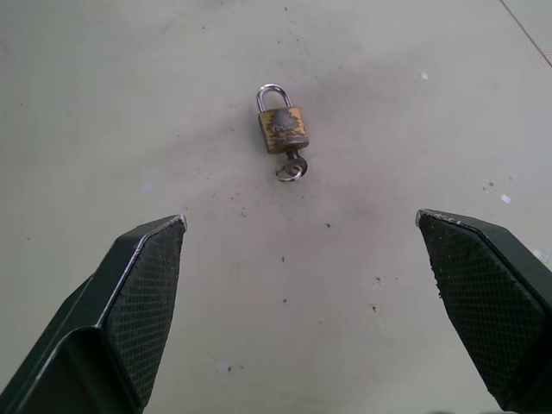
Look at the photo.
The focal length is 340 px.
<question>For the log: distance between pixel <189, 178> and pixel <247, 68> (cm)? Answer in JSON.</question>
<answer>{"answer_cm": 8.2}</answer>
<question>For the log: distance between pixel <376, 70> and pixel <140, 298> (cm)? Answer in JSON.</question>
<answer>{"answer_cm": 21.4}</answer>
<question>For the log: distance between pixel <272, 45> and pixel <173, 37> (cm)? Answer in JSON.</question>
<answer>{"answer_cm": 6.3}</answer>
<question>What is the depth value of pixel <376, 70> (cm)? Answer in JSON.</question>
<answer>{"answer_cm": 22.5}</answer>
